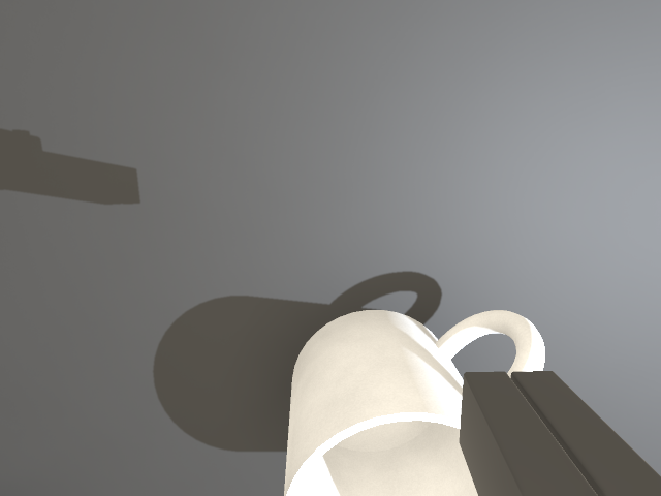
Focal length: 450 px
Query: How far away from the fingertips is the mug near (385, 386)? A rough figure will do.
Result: That's about 8 centimetres.
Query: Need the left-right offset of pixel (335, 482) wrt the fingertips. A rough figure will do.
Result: 3 centimetres left or so.
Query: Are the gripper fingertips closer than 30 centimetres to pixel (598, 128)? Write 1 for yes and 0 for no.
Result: 1
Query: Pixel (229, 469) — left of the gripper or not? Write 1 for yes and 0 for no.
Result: 1
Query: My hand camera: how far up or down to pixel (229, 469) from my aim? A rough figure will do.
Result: Estimate: 13 centimetres down.
